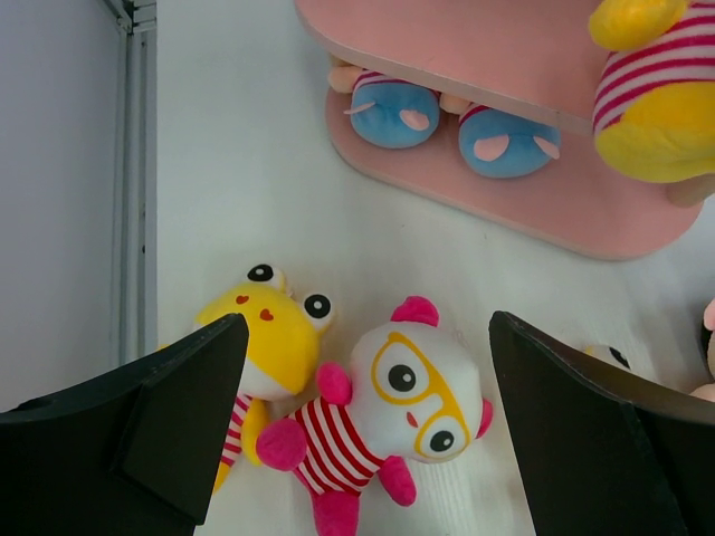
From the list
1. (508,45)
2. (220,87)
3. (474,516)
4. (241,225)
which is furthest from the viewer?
(220,87)

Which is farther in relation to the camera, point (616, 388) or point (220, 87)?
point (220, 87)

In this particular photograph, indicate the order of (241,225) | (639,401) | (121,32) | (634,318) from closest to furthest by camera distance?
1. (639,401)
2. (634,318)
3. (241,225)
4. (121,32)

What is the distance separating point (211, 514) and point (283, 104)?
1.444 feet

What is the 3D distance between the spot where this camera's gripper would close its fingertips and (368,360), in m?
0.204

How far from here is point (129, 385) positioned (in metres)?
0.085

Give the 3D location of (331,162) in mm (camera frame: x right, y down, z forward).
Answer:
(-36, -119, 491)

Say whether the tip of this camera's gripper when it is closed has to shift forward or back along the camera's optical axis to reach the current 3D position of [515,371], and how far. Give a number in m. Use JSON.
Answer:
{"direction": "back", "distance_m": 0.027}

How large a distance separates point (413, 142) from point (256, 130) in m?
0.199

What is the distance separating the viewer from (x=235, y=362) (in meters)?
0.140

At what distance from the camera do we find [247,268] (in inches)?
18.12

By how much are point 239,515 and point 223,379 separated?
1.080 ft

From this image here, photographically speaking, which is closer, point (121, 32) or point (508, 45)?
point (508, 45)

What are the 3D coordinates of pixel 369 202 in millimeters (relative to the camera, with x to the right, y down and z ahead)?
(6, -71, 472)

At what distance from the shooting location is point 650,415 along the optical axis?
0.211ft

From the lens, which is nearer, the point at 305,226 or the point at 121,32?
the point at 305,226

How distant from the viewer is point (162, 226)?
48.4 cm

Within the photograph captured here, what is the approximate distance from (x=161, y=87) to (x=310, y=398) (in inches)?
16.81

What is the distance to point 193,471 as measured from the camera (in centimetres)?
10.6

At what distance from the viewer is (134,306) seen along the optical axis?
1.588 feet

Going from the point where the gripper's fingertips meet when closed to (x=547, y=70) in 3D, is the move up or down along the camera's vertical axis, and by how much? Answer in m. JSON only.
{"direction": "up", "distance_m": 0.146}

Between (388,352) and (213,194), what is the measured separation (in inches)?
11.12

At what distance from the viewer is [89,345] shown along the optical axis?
1.522 feet

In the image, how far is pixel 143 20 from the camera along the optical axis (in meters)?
0.614

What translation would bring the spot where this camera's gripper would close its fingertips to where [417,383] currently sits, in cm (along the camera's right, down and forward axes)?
(3.9, 6.6, 17.5)

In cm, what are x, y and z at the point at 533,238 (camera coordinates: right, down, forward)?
(17.4, -3.1, 44.5)

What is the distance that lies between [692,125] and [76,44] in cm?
62.9
